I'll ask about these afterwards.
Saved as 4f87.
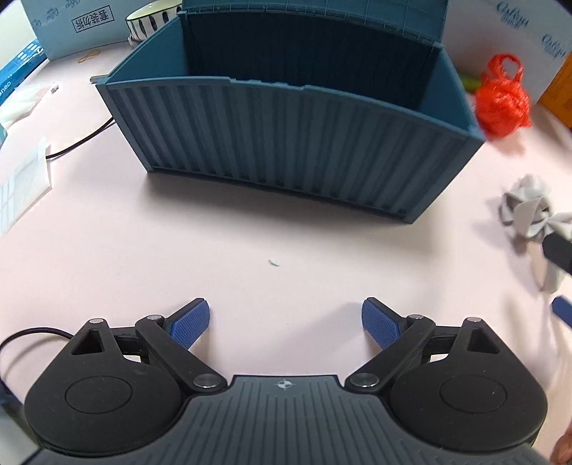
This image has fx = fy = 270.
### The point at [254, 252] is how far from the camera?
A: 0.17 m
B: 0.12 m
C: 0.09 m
A: 0.17 m

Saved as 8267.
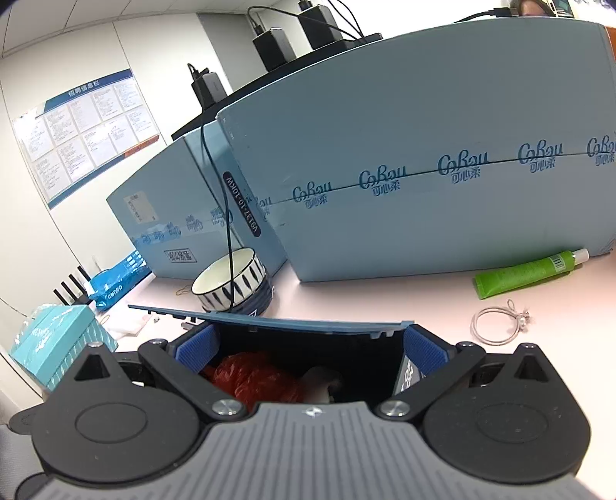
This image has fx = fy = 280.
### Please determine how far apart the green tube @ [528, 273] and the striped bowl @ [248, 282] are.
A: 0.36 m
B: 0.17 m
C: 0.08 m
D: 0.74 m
A: 0.36 m

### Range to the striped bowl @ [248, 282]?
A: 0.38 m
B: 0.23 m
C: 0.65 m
A: 0.38 m

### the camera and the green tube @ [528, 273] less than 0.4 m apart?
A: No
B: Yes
B: Yes

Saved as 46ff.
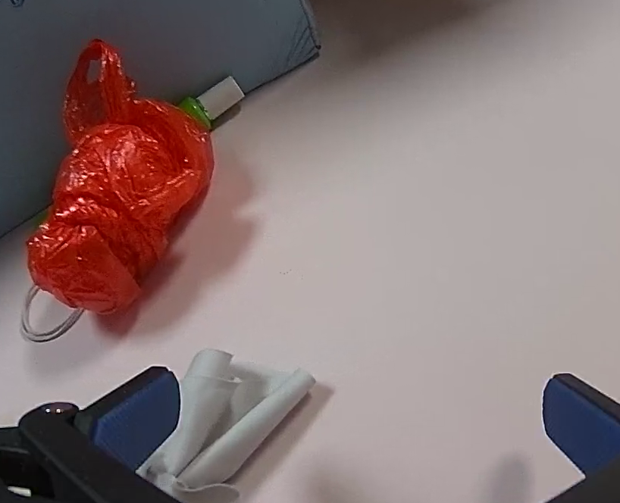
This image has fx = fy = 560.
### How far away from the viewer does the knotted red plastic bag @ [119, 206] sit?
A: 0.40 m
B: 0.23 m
B: 0.23 m

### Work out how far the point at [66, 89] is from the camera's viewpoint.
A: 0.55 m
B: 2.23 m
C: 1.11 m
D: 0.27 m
D: 0.27 m

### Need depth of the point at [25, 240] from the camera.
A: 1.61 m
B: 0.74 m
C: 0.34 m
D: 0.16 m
C: 0.34 m

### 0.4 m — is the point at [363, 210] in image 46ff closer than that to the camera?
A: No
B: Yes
B: Yes

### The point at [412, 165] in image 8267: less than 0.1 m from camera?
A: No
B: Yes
A: No

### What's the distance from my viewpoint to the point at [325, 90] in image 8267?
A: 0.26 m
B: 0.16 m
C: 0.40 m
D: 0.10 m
A: 0.26 m

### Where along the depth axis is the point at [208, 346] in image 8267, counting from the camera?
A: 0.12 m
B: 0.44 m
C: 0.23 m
A: 0.12 m

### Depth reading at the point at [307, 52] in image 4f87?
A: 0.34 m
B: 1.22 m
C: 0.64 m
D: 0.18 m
D: 0.18 m

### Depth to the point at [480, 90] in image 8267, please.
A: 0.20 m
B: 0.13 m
A: 0.20 m

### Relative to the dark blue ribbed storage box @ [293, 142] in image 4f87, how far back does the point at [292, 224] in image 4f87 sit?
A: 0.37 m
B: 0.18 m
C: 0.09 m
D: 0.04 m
D: 0.04 m

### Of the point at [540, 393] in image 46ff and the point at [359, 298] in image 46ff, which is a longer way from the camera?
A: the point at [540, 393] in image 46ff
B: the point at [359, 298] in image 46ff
B: the point at [359, 298] in image 46ff

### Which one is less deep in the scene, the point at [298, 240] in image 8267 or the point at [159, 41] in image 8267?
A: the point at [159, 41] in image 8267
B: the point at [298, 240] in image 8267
B: the point at [298, 240] in image 8267

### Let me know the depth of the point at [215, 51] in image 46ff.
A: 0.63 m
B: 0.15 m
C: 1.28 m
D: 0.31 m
D: 0.31 m

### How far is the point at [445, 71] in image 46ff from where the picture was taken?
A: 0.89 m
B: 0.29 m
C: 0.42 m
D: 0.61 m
B: 0.29 m

